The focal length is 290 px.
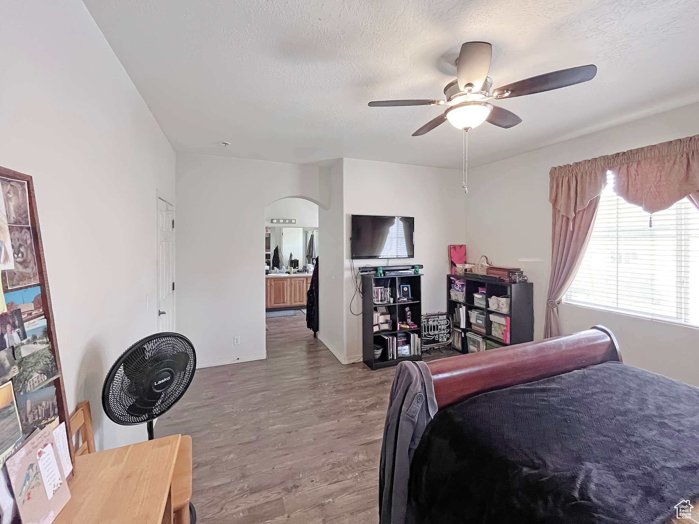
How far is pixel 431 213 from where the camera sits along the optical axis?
4344 millimetres

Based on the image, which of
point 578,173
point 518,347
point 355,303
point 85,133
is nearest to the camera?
point 85,133

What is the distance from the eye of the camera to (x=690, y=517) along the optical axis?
94cm

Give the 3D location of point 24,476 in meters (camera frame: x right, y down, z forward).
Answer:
(-0.77, 0.51, 0.69)

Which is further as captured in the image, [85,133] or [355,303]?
[355,303]

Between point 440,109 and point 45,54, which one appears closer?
point 45,54

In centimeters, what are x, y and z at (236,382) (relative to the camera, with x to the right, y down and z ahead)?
(-129, 137, 331)

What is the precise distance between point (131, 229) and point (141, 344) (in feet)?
2.96

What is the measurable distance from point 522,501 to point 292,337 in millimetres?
4231

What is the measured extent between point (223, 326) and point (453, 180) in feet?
12.8

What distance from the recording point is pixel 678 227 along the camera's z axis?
241 centimetres

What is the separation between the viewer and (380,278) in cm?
372

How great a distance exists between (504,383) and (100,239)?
7.76 feet

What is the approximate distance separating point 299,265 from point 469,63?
6.31 m

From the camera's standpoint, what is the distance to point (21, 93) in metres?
0.90

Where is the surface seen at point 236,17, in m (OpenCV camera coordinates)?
(-0.56, -1.21, 1.43)

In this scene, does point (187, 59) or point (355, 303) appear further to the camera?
point (355, 303)

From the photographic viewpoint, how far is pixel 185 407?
2814 mm

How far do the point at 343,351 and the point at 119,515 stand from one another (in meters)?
3.15

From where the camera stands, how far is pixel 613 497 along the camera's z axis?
969 millimetres

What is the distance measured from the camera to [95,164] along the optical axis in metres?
1.40

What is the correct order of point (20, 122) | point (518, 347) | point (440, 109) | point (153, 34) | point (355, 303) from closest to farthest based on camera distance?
point (20, 122) → point (153, 34) → point (518, 347) → point (440, 109) → point (355, 303)

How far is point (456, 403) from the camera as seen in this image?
1592 millimetres
